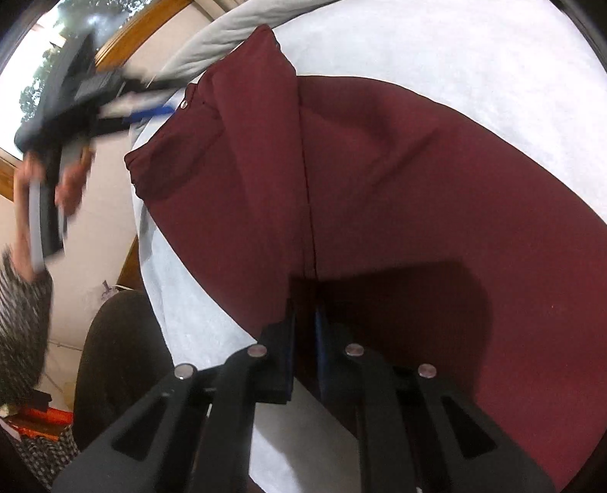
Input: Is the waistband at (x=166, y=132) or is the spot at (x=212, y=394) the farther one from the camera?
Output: The waistband at (x=166, y=132).
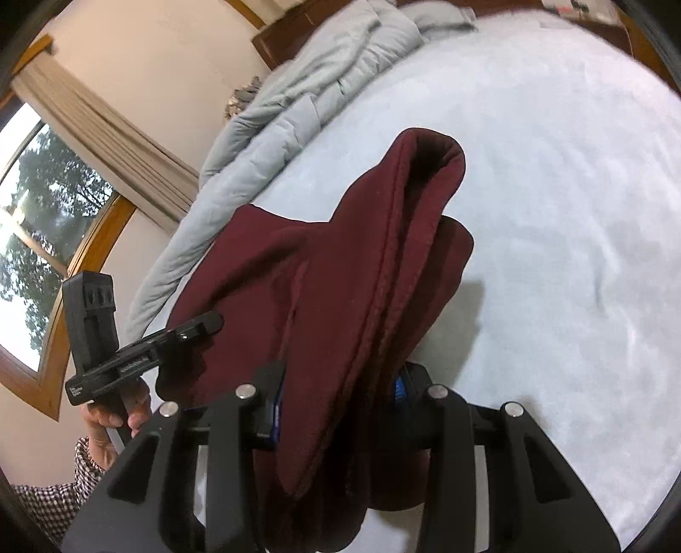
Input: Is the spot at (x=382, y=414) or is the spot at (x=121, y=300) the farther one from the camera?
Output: The spot at (x=121, y=300).
